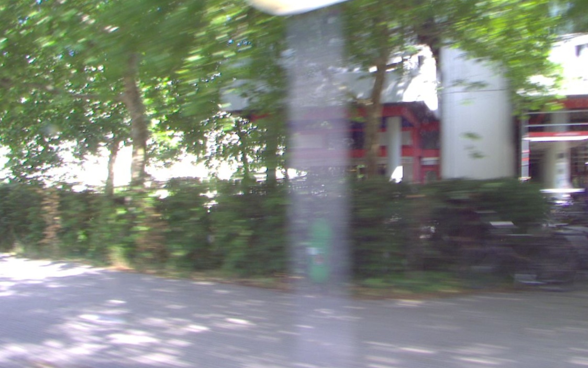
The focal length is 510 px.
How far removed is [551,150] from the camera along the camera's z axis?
920 inches

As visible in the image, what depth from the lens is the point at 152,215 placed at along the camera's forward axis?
1085 centimetres

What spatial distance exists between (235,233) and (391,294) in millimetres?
3160

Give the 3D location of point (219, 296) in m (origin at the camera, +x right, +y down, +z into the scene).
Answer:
(-1.06, 1.59, 7.70)

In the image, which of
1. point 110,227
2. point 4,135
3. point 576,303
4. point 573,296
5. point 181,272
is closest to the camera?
point 576,303

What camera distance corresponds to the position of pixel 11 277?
10.6m

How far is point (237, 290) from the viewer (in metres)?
8.17

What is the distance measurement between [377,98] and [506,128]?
10.8m

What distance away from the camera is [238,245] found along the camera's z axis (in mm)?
9307

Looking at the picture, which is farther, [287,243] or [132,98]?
[132,98]

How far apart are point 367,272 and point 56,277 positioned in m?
5.83

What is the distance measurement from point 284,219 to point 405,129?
18074mm

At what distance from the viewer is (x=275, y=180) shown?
9.29m

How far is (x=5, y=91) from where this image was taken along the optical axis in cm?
1636

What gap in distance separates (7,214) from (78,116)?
685cm

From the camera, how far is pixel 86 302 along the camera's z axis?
25.1 feet

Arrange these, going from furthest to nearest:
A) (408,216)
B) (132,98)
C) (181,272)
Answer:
(132,98)
(181,272)
(408,216)

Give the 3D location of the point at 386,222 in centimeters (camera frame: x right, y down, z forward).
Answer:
(154, 61, 840)

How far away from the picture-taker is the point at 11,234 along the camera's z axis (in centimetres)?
1797

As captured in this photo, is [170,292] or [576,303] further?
[170,292]

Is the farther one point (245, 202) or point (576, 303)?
point (245, 202)

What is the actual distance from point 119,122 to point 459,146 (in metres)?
16.2

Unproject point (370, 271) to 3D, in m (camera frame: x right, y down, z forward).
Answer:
(1.26, 1.39, 8.30)
